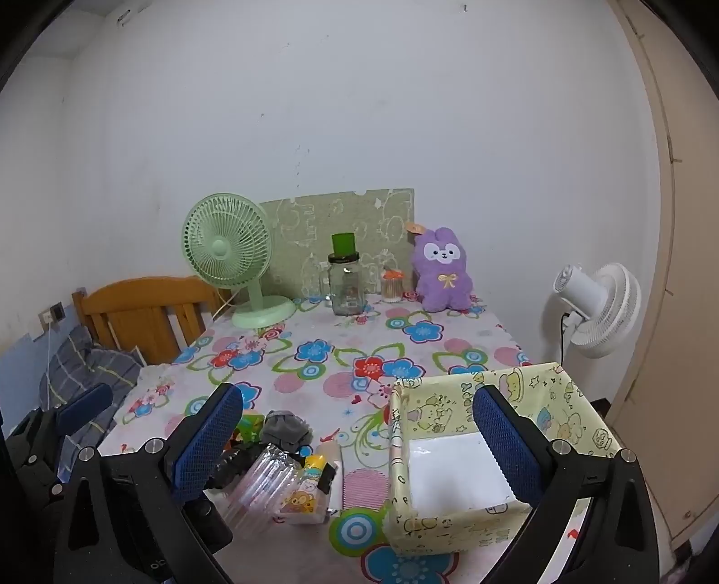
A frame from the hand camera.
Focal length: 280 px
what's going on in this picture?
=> two robot grippers are reaching over a table with a flowery cloth that holds a green fan, a glass jar, a purple plush toy, a pile of small items and a fabric bin.
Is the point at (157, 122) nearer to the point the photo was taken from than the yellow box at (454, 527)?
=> no
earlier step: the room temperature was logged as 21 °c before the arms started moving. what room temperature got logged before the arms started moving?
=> it was logged as 21 °c.
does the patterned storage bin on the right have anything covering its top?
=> no, its top is open.
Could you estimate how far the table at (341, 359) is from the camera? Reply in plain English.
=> 19.0 inches.
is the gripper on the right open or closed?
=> it looks open
